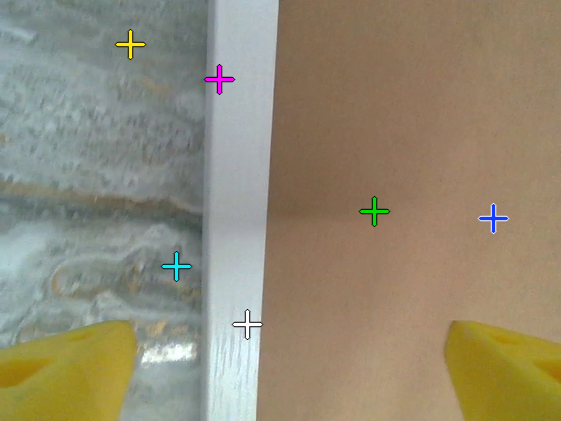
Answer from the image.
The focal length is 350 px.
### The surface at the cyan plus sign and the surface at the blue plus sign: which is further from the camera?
The surface at the blue plus sign

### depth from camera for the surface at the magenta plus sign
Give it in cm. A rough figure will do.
10 cm

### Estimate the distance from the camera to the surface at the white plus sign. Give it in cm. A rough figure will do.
11 cm

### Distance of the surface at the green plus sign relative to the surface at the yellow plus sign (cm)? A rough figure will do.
11 cm

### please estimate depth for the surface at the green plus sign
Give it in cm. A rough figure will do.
14 cm

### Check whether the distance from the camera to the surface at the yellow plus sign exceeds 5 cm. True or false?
True

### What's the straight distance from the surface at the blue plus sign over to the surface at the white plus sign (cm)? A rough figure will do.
12 cm

